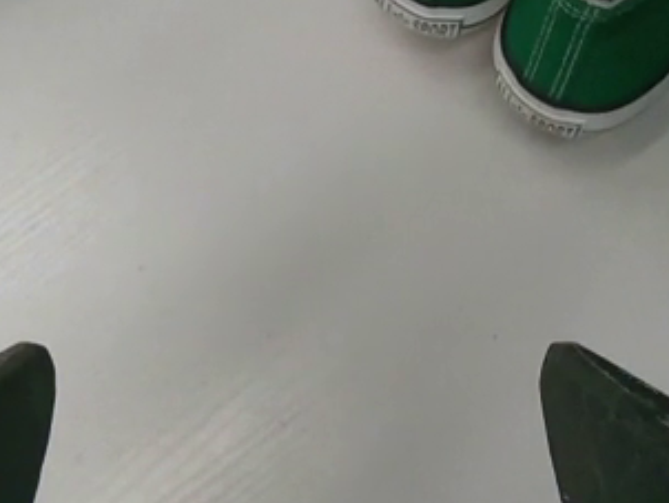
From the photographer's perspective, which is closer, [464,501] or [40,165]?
[464,501]

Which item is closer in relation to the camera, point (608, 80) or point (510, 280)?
point (608, 80)

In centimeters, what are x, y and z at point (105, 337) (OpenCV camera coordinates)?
(-9.4, 3.5, 35.3)

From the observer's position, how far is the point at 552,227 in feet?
1.19

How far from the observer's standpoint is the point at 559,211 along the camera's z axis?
14.36 inches

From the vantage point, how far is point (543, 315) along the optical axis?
13.82 inches

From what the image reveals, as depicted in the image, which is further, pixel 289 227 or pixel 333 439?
pixel 289 227

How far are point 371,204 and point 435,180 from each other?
29 millimetres

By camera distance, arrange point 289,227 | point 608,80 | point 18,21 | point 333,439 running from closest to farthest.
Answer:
point 608,80 → point 333,439 → point 289,227 → point 18,21

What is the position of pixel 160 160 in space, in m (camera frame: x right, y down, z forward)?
(-0.076, -0.039, 0.377)

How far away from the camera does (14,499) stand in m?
0.13

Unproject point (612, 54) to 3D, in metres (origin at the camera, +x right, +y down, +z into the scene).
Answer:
(0.095, -0.067, 0.298)

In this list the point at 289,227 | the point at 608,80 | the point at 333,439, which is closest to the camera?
the point at 608,80

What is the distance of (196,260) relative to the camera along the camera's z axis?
362 mm

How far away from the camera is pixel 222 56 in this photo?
391mm

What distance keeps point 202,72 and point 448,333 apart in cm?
16.0

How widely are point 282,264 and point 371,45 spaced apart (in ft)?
0.36

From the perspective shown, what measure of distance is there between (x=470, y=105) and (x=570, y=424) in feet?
0.86

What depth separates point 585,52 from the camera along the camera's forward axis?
0.29m

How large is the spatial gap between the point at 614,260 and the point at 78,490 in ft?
0.77

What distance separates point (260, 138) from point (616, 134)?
154 millimetres

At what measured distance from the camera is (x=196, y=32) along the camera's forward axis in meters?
0.40

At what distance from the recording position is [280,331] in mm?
352
